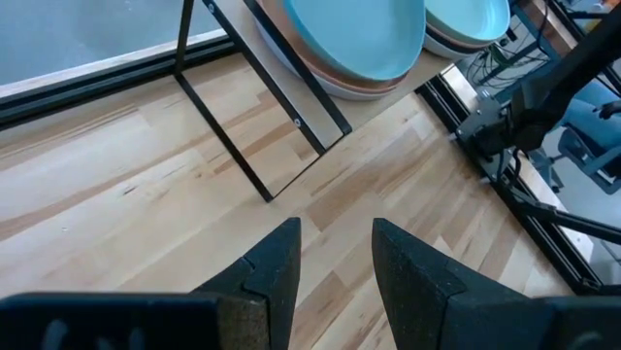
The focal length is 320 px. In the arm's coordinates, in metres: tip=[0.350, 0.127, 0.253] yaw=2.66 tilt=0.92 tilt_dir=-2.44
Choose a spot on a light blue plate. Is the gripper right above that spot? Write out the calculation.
Light blue plate: pixel (363, 34)
Spot straight below the gripper: (207, 302)
Error right in the image ≈ 0.086 m
Error up in the image ≈ 0.243 m
Image right, in the arm's axes = (cos(yaw), sin(yaw)) = (cos(2.66), sin(2.66)) = (-0.886, 0.463)
Image up, in the arm's axes = (-sin(yaw), cos(yaw)) = (-0.463, -0.886)
Move = error right × image right + error up × image up = 0.086 × (-0.886, 0.463) + 0.243 × (-0.463, -0.886) = (-0.189, -0.175) m
Target = tip + move = (0.350, 0.127) + (-0.189, -0.175) = (0.161, -0.048) m
Distance to move = √((-0.189)² + (-0.175)²) = 0.258 m
Lined up (within 0.02 m)? 0.258 ≥ 0.02, so no
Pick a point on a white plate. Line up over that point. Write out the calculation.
White plate: pixel (372, 96)
Spot straight below the gripper: (207, 302)
Error right in the image ≈ 0.099 m
Error up in the image ≈ 0.174 m
Image right, in the arm's axes = (cos(yaw), sin(yaw)) = (cos(2.66), sin(2.66)) = (-0.886, 0.463)
Image up, in the arm's axes = (-sin(yaw), cos(yaw)) = (-0.463, -0.886)
Move = error right × image right + error up × image up = 0.099 × (-0.886, 0.463) + 0.174 × (-0.463, -0.886) = (-0.168, -0.108) m
Target = tip + move = (0.350, 0.127) + (-0.168, -0.108) = (0.182, 0.019) m
Distance to move = √((-0.168)² + (-0.108)²) = 0.200 m
Lined up before the move (within 0.02 m)? 0.200 ≥ 0.02, so no
